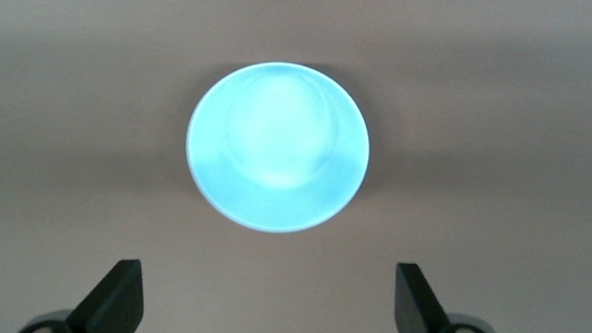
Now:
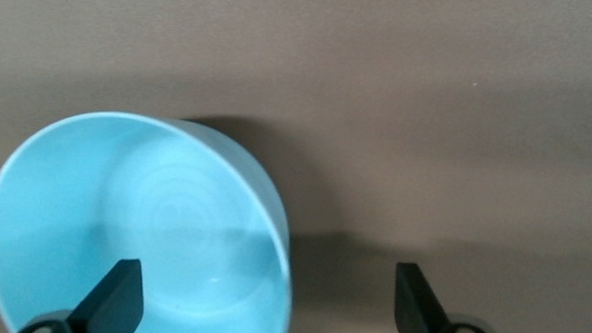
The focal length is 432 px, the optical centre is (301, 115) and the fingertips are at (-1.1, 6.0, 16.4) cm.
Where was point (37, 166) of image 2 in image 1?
[213, 101]
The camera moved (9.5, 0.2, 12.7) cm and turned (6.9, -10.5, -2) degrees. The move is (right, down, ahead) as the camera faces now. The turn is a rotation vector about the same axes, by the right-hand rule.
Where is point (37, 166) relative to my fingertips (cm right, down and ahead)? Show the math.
In image 1: (213, 101)
Lens distortion: small
With the camera's turn undone = (213, 101) rotated by (-6.9, 10.5, 2) degrees = (293, 151)
Shift in x = 293 - 37 = 256 px
Pixels from centre = 293 - 301 = -8 px
Depth = (focal length * move right - pixels from centre * move ahead) / shift = (432 * 9.5 - (-8) * 12.7) / 256 = (4104 - (-101.6)) / 256 = 4205.6 / 256 = 16.4 cm
Right of the camera = (x - centre x) * depth / focal length = (37 - 301) * 16.4 / 432 = -10.0 cm
Down from the camera = (y - centre y) * depth / focal length = (166 - 115) * 16.4 / 432 = 1.9 cm
Offset = (right, down, depth) - fingertips = (-10.0, 1.9, 16.4) - (-1.1, 6.0, 16.4) = (-8.9, -4.1, 0.0) cm
Is that point where the fingertips would close? no
